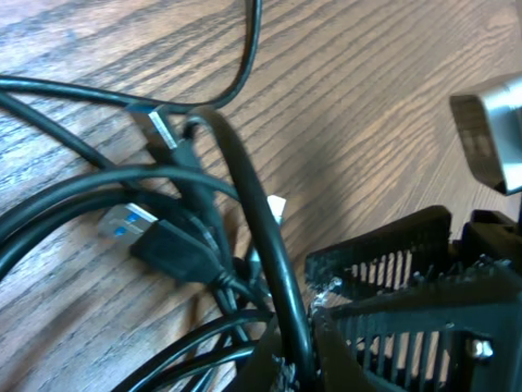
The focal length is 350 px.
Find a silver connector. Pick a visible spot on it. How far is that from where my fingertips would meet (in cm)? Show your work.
Where the fingertips would meet: at (304, 322), depth ≈ 9.5 cm
Silver connector: at (126, 221), depth ≈ 11.5 cm
Forward = object depth − fingertip depth = 11.5 − 9.5 = 2.0 cm
Right of the fingertips ≈ -5.8 cm
Down from the fingertips ≈ -2.6 cm
Distance = √(forward² + right² + down²) = √(2.0² + (-5.8)² + (-2.6)²) = 6.7 cm
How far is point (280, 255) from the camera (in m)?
0.070
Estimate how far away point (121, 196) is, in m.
0.116
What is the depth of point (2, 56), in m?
0.107
